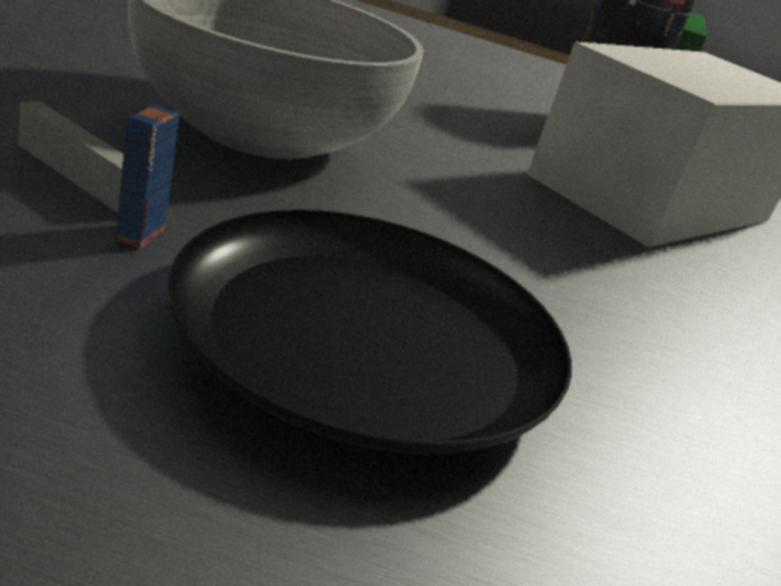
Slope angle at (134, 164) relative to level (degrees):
90
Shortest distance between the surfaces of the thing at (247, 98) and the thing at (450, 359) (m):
0.060
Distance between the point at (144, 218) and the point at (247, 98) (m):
0.091
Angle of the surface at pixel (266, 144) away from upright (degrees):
49
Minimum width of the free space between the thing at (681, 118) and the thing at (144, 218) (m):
0.254
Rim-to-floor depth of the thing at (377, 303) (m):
0.013
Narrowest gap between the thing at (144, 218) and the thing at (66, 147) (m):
0.004
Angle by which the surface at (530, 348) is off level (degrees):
31
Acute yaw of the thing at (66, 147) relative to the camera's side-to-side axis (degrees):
37
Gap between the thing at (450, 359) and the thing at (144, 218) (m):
0.024
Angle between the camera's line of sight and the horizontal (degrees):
29
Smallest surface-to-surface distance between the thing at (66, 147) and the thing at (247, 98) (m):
0.051
